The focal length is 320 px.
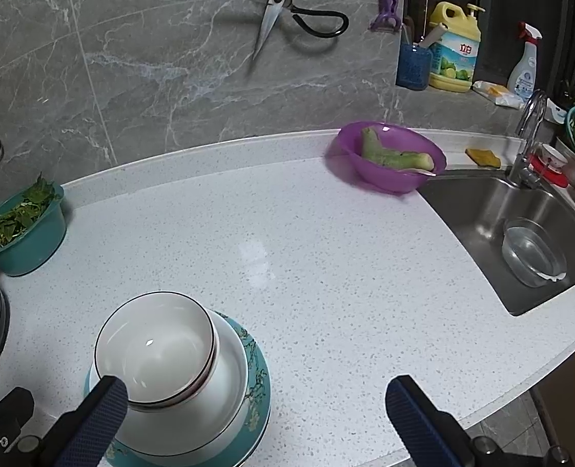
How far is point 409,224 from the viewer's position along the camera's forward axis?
51.2 cm

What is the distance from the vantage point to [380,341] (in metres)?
0.354

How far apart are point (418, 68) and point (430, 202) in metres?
0.311

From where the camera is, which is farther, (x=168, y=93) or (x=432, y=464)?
(x=168, y=93)

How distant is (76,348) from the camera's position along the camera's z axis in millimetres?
323

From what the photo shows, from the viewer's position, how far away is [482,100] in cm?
64.5

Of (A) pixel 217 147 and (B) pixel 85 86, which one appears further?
(A) pixel 217 147

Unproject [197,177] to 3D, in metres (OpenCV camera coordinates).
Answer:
(-0.171, -0.111, 0.588)

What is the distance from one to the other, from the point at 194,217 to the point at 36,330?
0.316 metres

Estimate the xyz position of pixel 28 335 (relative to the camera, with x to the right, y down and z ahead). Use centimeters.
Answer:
(-37.9, 13.5, 32.7)

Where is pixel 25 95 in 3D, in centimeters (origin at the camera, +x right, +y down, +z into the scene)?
(-43.7, -27.0, 36.6)

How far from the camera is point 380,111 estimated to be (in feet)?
2.015

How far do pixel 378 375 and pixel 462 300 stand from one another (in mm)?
182

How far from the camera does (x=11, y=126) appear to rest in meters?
0.385

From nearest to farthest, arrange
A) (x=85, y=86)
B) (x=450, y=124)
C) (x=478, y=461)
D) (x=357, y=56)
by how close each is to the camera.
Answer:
(x=478, y=461), (x=85, y=86), (x=357, y=56), (x=450, y=124)

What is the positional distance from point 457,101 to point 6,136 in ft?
3.157

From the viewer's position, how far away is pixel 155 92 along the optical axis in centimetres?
46.8

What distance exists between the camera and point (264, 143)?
1.931 ft

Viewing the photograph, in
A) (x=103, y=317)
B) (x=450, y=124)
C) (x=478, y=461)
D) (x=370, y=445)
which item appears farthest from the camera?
(x=450, y=124)

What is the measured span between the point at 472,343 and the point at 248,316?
0.305 metres

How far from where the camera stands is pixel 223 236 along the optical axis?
0.471 meters

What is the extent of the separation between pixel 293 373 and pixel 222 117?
44.5 centimetres

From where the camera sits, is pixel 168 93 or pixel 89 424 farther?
pixel 168 93
